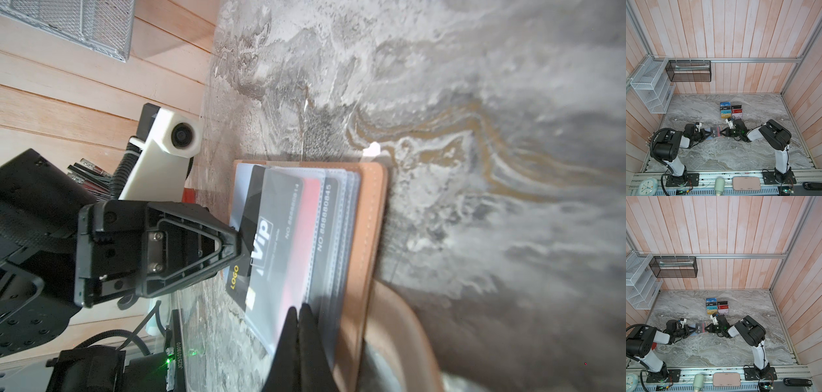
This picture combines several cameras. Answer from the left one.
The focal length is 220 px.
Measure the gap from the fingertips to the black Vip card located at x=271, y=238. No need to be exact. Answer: Roughly 4 centimetres
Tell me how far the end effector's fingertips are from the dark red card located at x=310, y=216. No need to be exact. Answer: Roughly 4 centimetres
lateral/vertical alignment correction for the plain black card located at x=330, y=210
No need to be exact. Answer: 1 centimetre right; 4 centimetres up
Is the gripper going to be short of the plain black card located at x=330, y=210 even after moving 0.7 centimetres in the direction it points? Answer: Yes
